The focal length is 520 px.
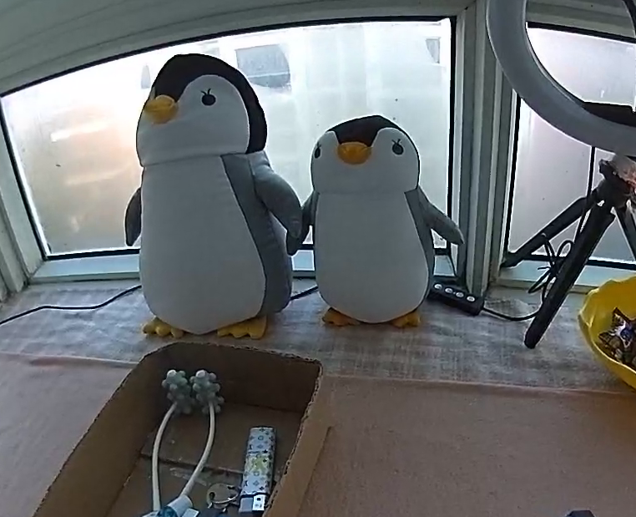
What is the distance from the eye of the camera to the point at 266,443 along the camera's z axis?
15.30 inches

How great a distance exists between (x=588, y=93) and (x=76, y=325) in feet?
2.196

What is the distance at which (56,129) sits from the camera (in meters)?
0.657

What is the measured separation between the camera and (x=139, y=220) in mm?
570

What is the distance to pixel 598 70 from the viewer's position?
0.468 metres

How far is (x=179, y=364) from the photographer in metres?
0.454

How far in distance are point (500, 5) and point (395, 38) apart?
19.5cm

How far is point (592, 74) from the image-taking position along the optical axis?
472mm

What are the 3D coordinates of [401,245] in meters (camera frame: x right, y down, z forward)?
(0.080, -0.013, 0.499)

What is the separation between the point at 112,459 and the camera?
381 millimetres

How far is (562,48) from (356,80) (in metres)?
0.220

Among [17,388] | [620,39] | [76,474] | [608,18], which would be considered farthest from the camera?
[17,388]

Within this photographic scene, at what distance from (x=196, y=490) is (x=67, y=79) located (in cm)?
55.1

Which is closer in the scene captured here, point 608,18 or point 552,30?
point 608,18

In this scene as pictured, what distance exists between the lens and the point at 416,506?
1.122 ft

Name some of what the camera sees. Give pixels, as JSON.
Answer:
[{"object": "box", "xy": [300, 477]}]

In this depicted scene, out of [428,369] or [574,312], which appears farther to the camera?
[574,312]

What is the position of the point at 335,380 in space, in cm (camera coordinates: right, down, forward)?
(1.6, 11.4, 47.5)
